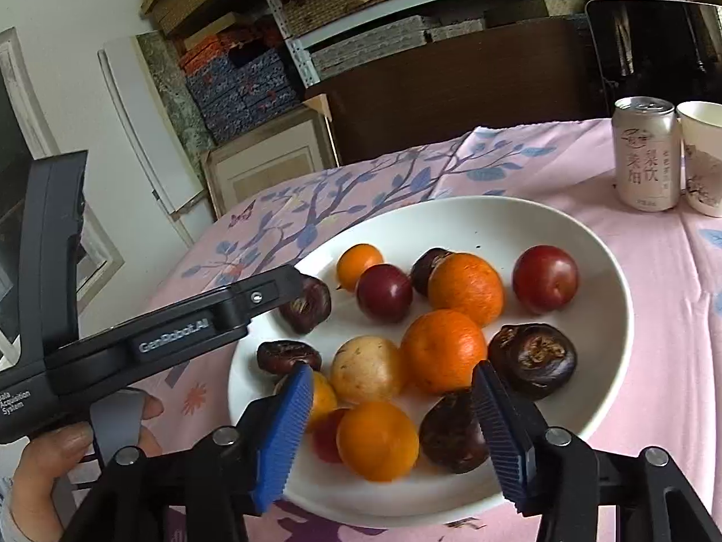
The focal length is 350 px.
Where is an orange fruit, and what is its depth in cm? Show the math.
Position in the image: (444, 344)
Edges: (431, 312), (459, 388)
Size in the image = √((459 − 431)² + (388 − 312)²) = 81 px
Physical size ≈ 4.0 cm
Distance from the camera = focal length × physical size / size in the image = 350 × 4.0 / 81 = 17.3 cm
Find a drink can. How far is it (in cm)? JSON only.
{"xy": [644, 127], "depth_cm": 20.2}
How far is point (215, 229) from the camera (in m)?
0.588
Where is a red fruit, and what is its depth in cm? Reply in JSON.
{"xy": [546, 274], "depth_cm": 18.6}
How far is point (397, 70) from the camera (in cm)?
95.5
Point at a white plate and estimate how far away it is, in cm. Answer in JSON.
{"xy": [495, 228], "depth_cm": 27.1}
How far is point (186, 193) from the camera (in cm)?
129.8
